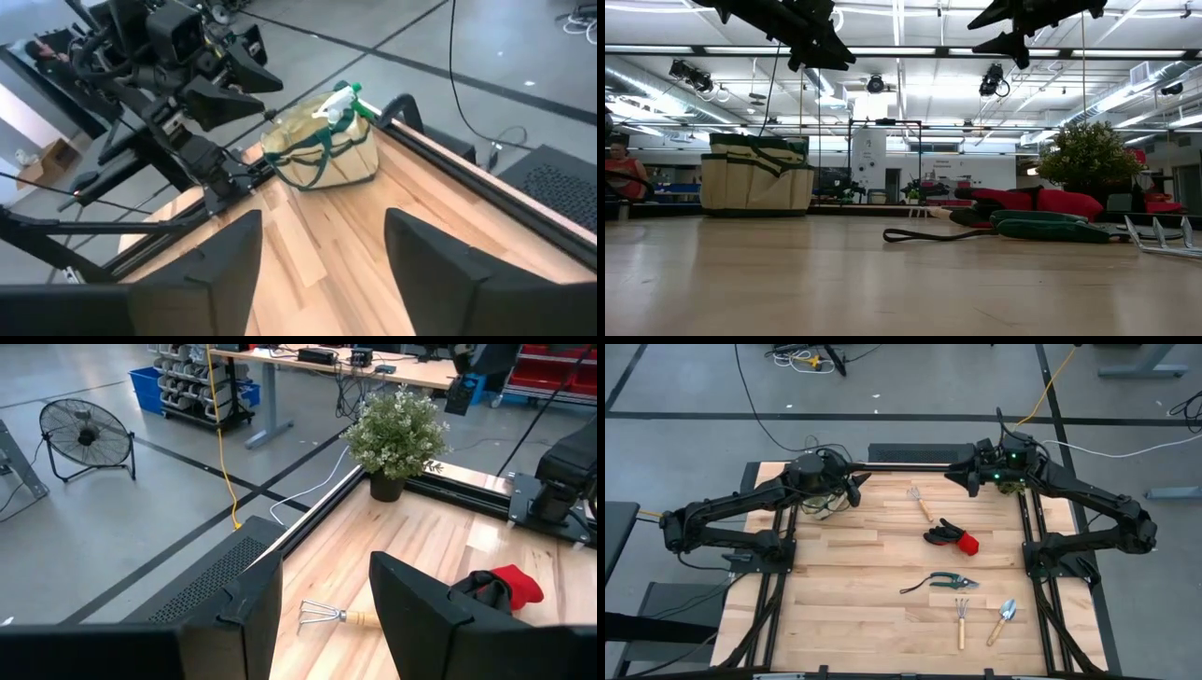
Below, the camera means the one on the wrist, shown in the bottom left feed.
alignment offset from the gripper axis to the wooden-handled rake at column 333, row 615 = 3.3 centimeters to the right and 21.0 centimeters down
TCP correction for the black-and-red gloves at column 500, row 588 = 25.2 centimeters to the right and 17.0 centimeters down
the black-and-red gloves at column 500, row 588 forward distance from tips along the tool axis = 24.3 centimeters
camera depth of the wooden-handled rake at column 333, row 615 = 40.5 centimeters
